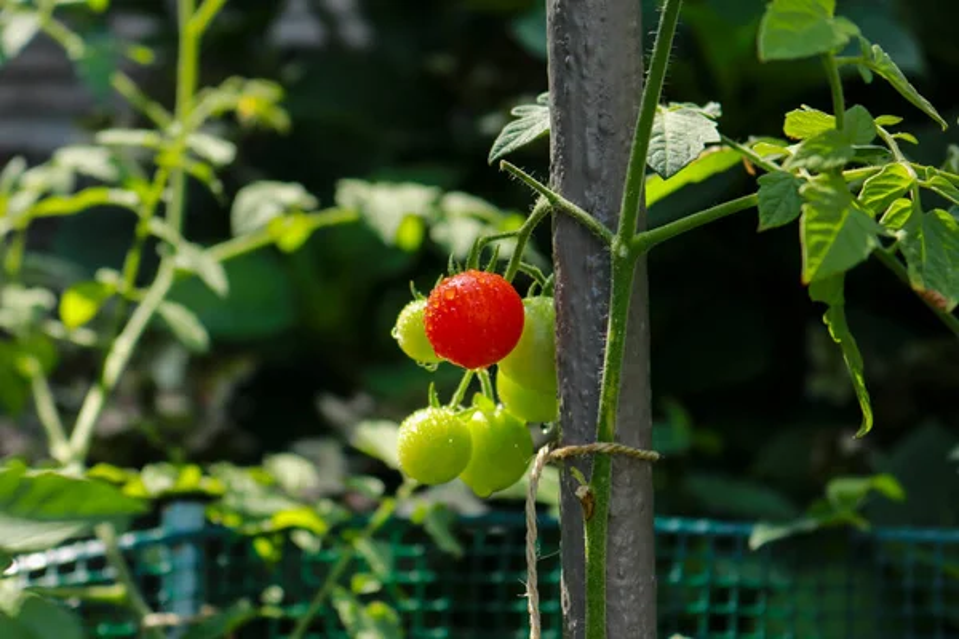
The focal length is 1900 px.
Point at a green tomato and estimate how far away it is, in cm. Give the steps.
Pixel: (496, 449)
Edges: (491, 494), (497, 406)
Size in the image = √((497 − 491)² + (494 − 406)²) = 88 px
True size ≈ 2.6 cm
Depth = focal length × true size / size in the image = 1900 × 2.6 / 88 = 56.1 cm
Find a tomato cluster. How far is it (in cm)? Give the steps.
Pixel: (478, 345)
Edges: (470, 488), (489, 273)
Size in the image = √((489 − 470)² + (488 − 273)²) = 216 px
True size ≈ 6.4 cm
Depth = focal length × true size / size in the image = 1900 × 6.4 / 216 = 56.3 cm
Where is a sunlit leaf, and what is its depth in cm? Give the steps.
Pixel: (844, 341)
Edges: (825, 278), (870, 428)
Size in the image = √((870 − 825)² + (428 − 278)²) = 157 px
True size ≈ 4.2 cm
Depth = focal length × true size / size in the image = 1900 × 4.2 / 157 = 50.8 cm
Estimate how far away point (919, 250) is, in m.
0.50
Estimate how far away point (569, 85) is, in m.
0.55
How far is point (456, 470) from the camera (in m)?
0.56
